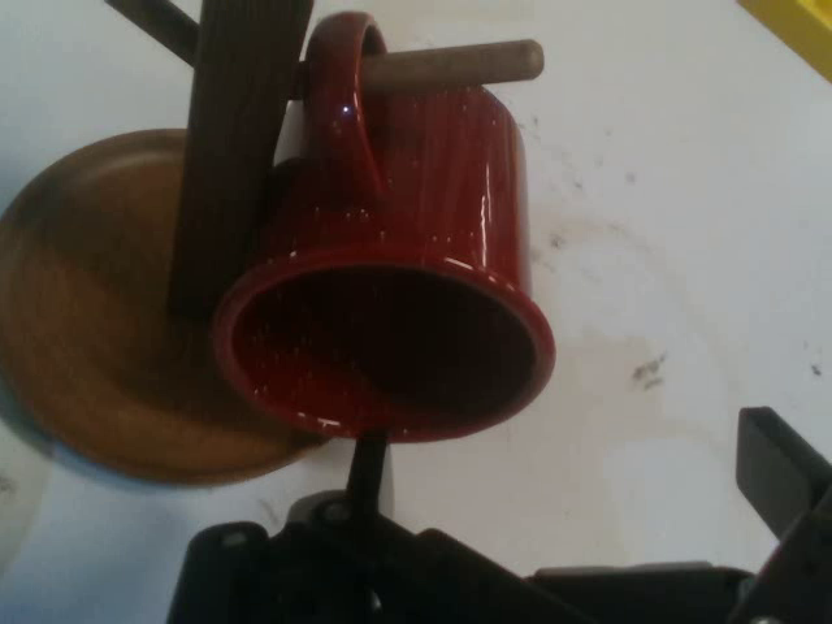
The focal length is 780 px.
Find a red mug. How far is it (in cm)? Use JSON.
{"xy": [380, 312], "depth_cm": 29.0}
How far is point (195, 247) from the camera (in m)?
0.251
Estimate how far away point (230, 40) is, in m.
0.178
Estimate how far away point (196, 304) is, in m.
0.282
